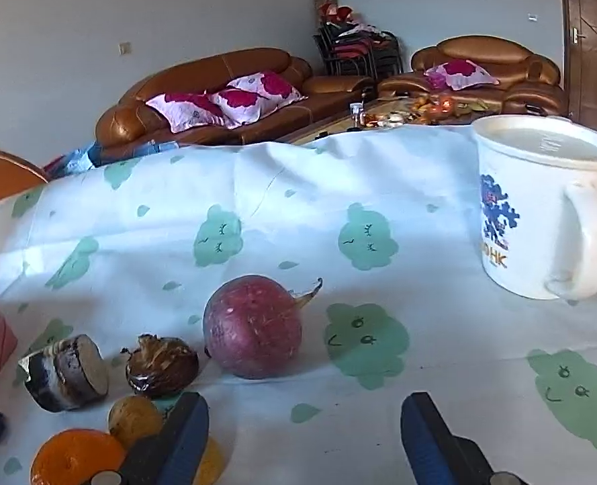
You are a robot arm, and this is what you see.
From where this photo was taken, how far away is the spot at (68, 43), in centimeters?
220 centimetres.
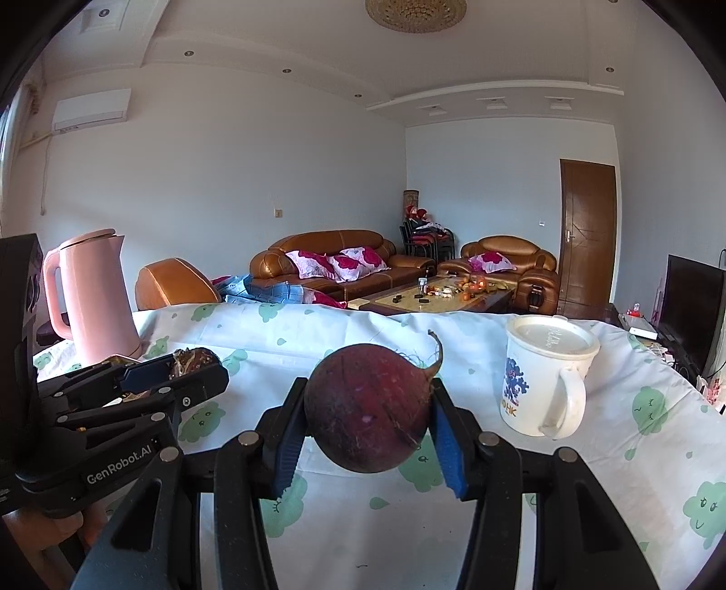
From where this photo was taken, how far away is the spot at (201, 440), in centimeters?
21 centimetres.
